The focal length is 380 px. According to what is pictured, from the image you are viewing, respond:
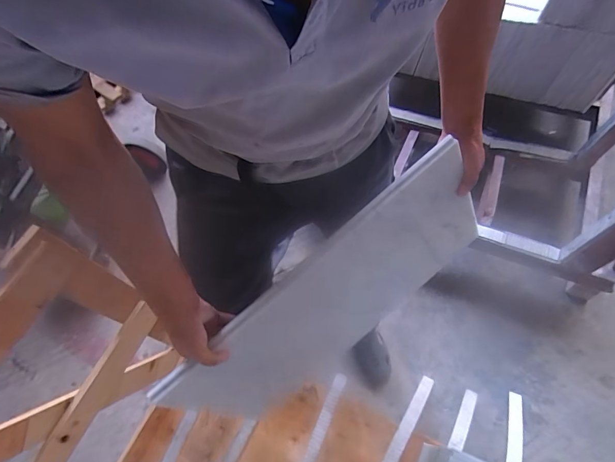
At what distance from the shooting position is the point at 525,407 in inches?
42.84

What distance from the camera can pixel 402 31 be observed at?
0.303m

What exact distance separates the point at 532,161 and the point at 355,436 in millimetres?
1268

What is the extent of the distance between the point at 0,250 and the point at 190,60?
4.382ft

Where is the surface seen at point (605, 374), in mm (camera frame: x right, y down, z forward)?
(924, 445, 1087)

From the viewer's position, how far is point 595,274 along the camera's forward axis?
1116 mm

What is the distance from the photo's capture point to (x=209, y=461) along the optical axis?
3.468ft

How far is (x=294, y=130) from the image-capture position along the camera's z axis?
1.362ft

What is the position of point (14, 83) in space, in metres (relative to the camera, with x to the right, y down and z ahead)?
(-0.212, -0.108, 0.294)

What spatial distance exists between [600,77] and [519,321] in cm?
96.3

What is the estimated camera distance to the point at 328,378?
110.5 centimetres

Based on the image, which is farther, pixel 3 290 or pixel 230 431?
pixel 230 431

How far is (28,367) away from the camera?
1443mm

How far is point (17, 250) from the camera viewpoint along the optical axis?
634mm

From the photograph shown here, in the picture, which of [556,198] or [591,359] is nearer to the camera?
[591,359]

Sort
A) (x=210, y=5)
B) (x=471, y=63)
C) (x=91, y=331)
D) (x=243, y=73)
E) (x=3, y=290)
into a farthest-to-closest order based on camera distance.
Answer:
(x=91, y=331) → (x=3, y=290) → (x=471, y=63) → (x=243, y=73) → (x=210, y=5)

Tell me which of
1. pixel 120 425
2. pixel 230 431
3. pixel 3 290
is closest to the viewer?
pixel 3 290

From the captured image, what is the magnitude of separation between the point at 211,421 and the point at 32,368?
0.784 meters

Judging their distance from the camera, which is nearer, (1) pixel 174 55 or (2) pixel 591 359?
(1) pixel 174 55

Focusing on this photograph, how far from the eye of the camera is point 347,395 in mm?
1093

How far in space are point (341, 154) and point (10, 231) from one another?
117.7cm

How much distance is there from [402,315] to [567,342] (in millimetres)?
541

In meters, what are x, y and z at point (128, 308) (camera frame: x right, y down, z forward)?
(-0.396, 0.173, 0.877)
